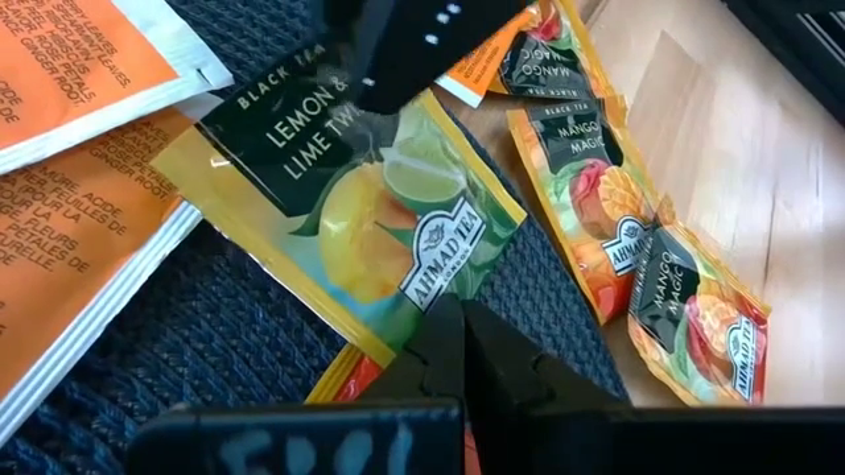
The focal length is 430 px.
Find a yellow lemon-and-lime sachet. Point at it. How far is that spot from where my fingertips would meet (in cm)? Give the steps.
Where the fingertips would meet: at (466, 316), depth: about 11.0 cm
Yellow lemon-and-lime sachet: at (357, 195), depth: about 9.7 cm
Ahead = object depth - fingertip depth = 9.7 - 11.0 = -1.3 cm
Right of the fingertips: about -2.6 cm
Down from the fingertips: about -2.9 cm
Total distance = sqrt(ahead^2 + right^2 + down^2) = sqrt((-1.3)^2 + (-2.6)^2 + (-2.9)^2) = 4.1 cm
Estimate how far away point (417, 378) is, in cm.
6.6
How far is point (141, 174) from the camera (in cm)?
8.2
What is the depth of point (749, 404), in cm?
13.5
